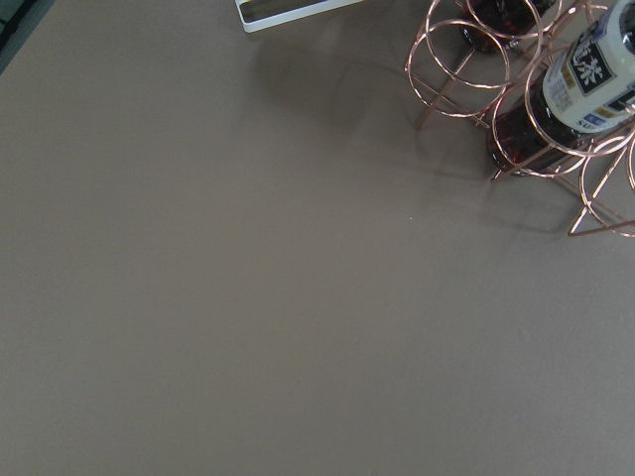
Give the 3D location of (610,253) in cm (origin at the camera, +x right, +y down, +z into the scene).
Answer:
(28.4, 1.2, 44.7)

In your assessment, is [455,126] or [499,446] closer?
[499,446]

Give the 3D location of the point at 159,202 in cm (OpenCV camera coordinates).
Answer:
(-14.9, -3.6, 43.4)

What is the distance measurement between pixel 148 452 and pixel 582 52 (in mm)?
464

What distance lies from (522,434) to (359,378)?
158mm

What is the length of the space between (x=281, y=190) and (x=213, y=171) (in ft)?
0.22

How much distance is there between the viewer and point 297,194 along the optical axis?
0.44 metres

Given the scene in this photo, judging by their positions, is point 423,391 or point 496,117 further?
point 496,117

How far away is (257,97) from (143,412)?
310 millimetres

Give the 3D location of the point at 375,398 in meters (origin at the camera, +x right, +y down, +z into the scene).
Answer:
(0.052, 0.143, 0.420)

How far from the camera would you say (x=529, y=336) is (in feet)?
1.42

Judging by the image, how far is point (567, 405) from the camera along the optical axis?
0.43m

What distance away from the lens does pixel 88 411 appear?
0.41 m

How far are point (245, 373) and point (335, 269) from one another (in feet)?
0.41

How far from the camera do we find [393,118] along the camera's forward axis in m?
0.45

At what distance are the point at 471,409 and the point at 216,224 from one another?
0.29m

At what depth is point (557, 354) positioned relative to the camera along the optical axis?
0.43 metres

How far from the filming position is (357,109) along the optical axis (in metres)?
0.45

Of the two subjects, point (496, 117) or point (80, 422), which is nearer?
point (80, 422)

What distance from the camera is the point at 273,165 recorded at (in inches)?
17.44

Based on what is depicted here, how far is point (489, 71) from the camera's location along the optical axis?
464 millimetres
